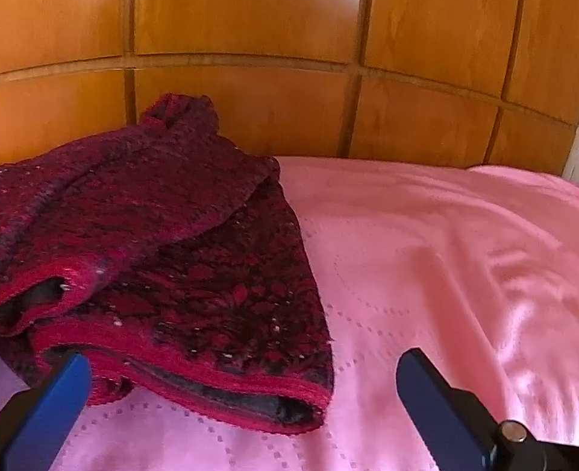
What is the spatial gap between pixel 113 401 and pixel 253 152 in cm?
54.6

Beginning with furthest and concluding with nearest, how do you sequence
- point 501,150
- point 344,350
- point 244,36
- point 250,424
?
point 501,150 > point 244,36 > point 344,350 > point 250,424

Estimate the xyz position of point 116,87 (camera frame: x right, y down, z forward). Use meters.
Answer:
(-0.288, -0.257, 0.552)

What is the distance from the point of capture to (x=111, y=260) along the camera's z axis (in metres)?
0.200

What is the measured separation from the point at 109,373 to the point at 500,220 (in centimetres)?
56.6

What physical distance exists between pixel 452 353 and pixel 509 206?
39.1cm

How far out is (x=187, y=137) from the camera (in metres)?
0.488

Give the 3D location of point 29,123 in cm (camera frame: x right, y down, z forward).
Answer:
(-46.5, -21.0, 53.4)

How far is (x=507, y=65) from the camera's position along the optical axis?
684mm

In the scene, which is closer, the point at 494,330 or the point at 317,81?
the point at 494,330

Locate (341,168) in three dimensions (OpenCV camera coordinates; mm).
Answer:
(83, -104, 575)

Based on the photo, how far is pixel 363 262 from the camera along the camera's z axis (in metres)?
0.404

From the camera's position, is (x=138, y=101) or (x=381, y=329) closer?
(x=381, y=329)

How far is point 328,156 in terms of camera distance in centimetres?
72.8

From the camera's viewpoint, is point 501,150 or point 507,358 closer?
point 507,358

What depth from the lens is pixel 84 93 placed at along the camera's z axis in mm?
540

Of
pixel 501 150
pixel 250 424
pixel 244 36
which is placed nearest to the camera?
pixel 250 424

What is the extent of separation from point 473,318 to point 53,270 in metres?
0.362

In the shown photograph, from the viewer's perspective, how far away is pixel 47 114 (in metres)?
0.538

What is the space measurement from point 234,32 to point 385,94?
0.310 metres

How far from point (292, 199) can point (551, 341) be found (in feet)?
1.189

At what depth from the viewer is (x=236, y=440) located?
221 millimetres

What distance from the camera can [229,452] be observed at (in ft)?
0.698
